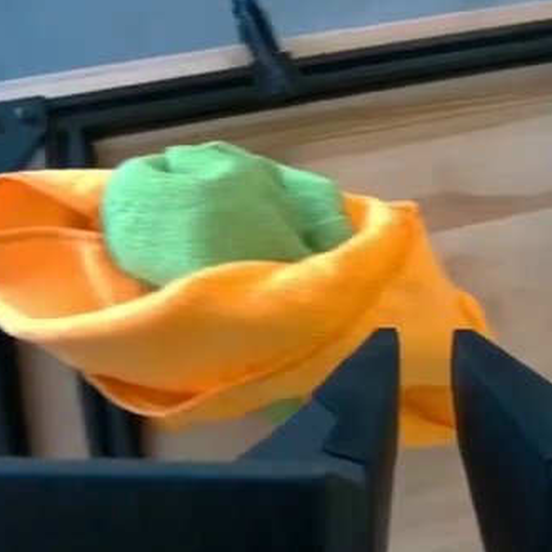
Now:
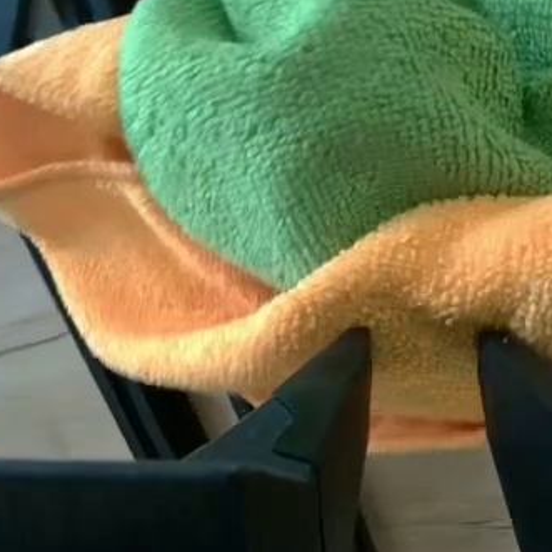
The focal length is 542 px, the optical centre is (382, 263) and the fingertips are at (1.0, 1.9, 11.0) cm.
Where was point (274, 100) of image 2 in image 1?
[201, 196]
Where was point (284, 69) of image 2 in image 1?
[209, 185]
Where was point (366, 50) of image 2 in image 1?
[245, 187]
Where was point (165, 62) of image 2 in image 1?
[147, 178]
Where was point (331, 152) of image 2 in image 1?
[222, 221]
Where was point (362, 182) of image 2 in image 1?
[230, 240]
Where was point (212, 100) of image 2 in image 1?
[169, 194]
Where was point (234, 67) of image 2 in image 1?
[186, 181]
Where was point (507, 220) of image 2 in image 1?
[292, 265]
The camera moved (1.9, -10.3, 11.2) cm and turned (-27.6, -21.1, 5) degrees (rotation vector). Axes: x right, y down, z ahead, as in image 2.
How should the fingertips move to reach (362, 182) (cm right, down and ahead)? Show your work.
Match in image 1: (230, 240)
Lens distortion: small
Without the rotation = (230, 240) rotated by (27.6, 21.1, -5) degrees = (416, -40)
Parallax in y = -40 - 182 = -222 px
Pixels from centre = -40 - 263 = -303 px
Depth = (focal length * move down - pixels from centre * move ahead) / parallax = (542 * (-10.3) - (-303) * 11.2) / (-222) = (-5582.6 - (-3393.6)) / (-222) = -2189 / (-222) = 9.9 cm
Right of the camera = (x - centre x) * depth / focal length = (362 - 382) * 9.9 / 542 = -0.4 cm
Down from the camera = (y - centre y) * depth / focal length = (182 - 263) * 9.9 / 542 = -1.5 cm
From the fingertips = (right, down, depth) - fingertips = (-0.4, -1.5, 9.9) - (1.0, 1.9, 11.0) = (-1.4, -3.4, -1.1) cm
Between the fingers? no
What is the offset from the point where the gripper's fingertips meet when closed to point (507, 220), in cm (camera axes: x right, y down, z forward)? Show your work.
Match in image 1: (292, 265)
Lens distortion: small
Without the rotation = (292, 265) rotated by (27.6, 21.1, -5) degrees = (487, -22)
Parallax in y = -22 - 220 = -242 px
Pixels from centre = -22 - 263 = -285 px
Depth = (focal length * move down - pixels from centre * move ahead) / parallax = (542 * (-10.3) - (-285) * 11.2) / (-242) = (-5582.6 - (-3192)) / (-242) = -2390.6 / (-242) = 9.9 cm
Right of the camera = (x - centre x) * depth / focal length = (507 - 382) * 9.9 / 542 = 2.3 cm
Down from the camera = (y - centre y) * depth / focal length = (220 - 263) * 9.9 / 542 = -0.8 cm
From the fingertips = (right, down, depth) - fingertips = (2.3, -0.8, 9.9) - (1.0, 1.9, 11.0) = (1.3, -2.7, -1.1) cm
Between the fingers? no
